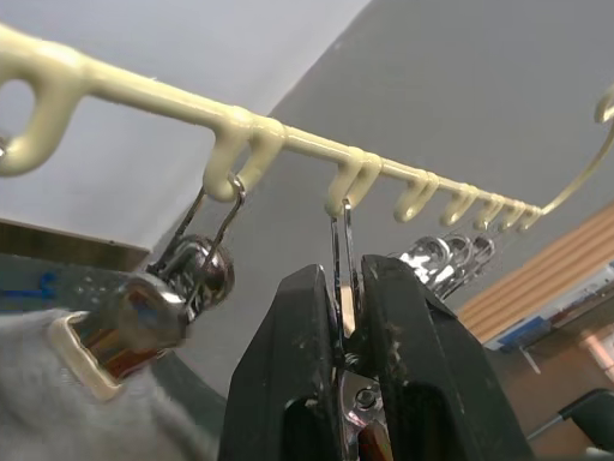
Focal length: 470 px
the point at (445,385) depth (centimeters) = 6.3
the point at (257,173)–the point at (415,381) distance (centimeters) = 5.9
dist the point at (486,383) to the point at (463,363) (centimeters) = 0.4
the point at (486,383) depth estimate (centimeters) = 6.6
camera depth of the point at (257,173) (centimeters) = 10.5
